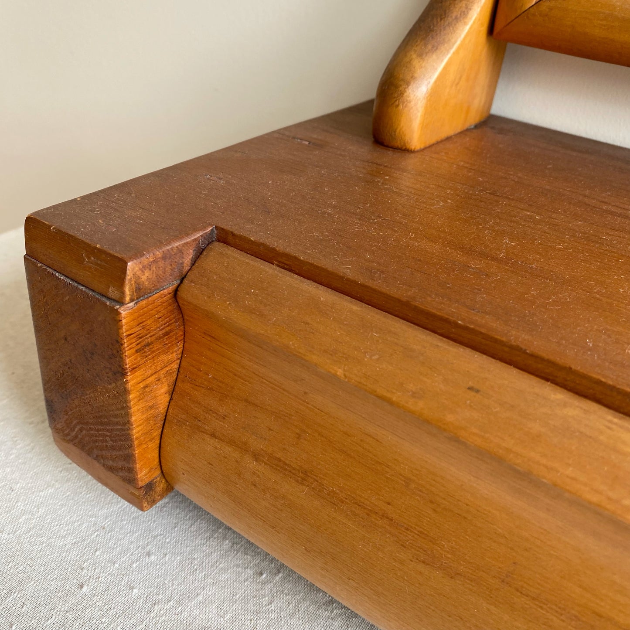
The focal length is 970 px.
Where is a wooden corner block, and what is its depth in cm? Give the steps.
Pixel: (107, 379)
Opposite edges: (79, 284), (144, 509)
Apparent span = √((144 − 79)² + (509 − 284)²) = 234 px
Real span ≈ 7.0 cm
Distance from the camera = focal length × real span ÷ apparent span = 970 × 7.0 ÷ 234 = 29.0 cm
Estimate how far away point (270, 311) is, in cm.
26.4
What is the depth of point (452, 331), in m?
0.25
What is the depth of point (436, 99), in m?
0.34
